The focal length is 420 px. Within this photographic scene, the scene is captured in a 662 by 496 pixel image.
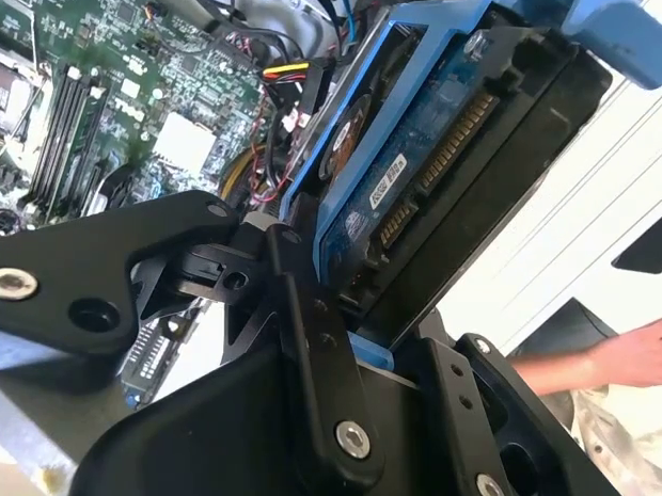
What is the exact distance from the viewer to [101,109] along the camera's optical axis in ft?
1.201

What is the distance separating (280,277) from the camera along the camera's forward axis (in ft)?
0.310

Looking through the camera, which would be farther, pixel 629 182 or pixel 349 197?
pixel 629 182

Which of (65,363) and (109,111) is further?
(109,111)

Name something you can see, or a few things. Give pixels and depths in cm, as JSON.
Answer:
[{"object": "disk", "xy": [446, 156], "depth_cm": 9.3}]

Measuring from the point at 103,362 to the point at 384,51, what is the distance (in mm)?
134

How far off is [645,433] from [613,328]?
0.358m

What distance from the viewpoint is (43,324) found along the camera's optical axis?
60 mm

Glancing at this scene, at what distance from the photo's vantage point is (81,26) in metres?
0.336

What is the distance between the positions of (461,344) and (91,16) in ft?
1.249

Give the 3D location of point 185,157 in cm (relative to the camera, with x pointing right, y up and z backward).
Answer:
(-13.4, 8.3, -38.6)

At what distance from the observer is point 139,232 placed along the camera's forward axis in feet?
0.282

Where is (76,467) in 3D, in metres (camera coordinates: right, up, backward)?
(-0.033, -0.029, -0.054)

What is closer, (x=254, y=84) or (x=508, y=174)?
(x=508, y=174)

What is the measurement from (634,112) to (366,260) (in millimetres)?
406

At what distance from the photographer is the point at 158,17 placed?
335 mm

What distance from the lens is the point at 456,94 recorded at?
0.312 ft

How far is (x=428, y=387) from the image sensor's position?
0.091 metres
